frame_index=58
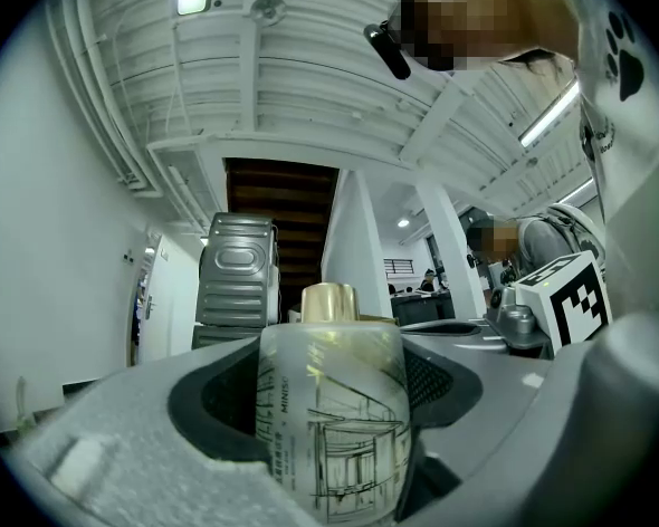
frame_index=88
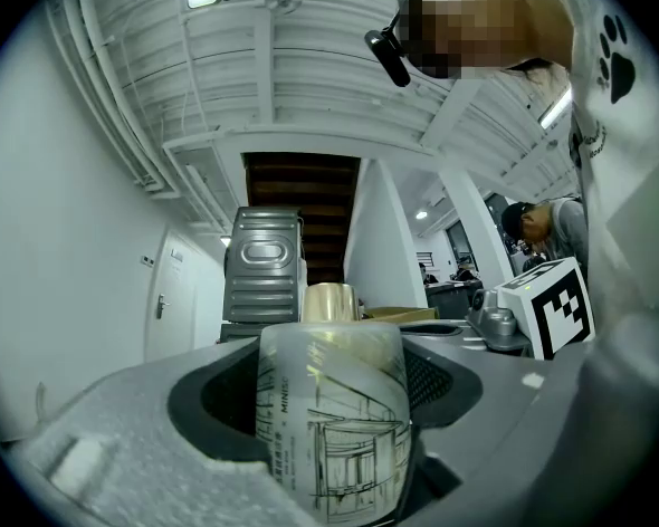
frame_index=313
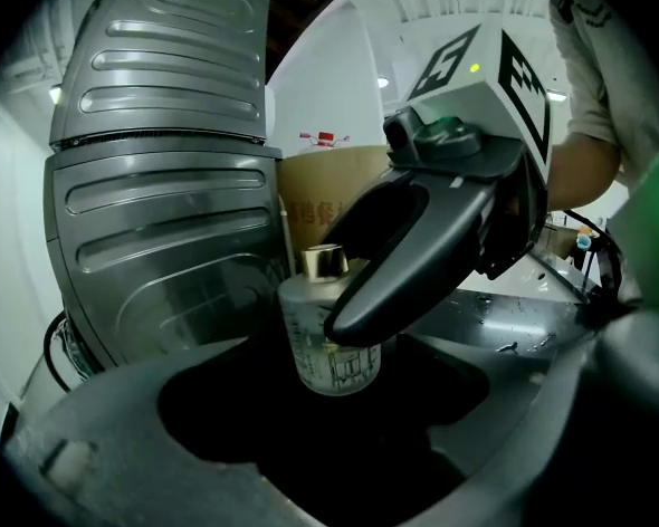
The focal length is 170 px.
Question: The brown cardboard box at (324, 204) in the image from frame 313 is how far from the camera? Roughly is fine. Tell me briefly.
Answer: Somewhere near 0.6 m.

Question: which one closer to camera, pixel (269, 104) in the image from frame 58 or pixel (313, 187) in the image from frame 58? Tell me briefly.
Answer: Pixel (269, 104) in the image from frame 58 is nearer the lens.

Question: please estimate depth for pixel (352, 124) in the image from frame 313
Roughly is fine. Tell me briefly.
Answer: It's roughly 0.9 m from the lens.

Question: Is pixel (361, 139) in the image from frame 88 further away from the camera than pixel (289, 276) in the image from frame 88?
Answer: yes

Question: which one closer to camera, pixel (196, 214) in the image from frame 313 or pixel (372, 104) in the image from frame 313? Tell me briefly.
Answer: The nearer one is pixel (196, 214) in the image from frame 313.

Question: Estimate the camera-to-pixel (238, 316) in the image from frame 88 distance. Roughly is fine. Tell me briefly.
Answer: 0.9 m or so.

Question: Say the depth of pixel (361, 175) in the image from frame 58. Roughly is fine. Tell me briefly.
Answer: 1.6 m from the camera.

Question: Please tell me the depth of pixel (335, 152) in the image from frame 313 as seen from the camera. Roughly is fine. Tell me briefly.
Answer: Looks like 0.5 m.

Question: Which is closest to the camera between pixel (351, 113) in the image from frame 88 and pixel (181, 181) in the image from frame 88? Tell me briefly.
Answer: pixel (351, 113) in the image from frame 88

